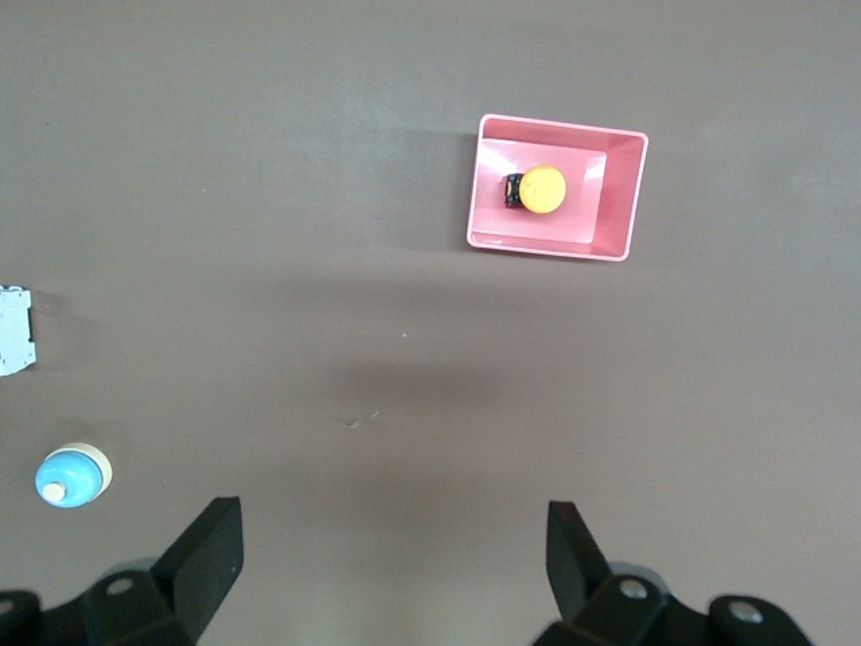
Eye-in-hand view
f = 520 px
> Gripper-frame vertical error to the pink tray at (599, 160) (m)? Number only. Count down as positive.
-0.179
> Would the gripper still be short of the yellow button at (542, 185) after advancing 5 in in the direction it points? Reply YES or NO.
YES
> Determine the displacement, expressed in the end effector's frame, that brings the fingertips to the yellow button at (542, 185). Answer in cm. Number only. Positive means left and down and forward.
[-10.3, -14.3, 28.2]
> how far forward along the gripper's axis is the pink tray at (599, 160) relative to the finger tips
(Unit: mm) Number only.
362
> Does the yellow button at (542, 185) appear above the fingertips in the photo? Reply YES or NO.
YES
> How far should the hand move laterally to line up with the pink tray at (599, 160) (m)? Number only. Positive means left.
-0.175
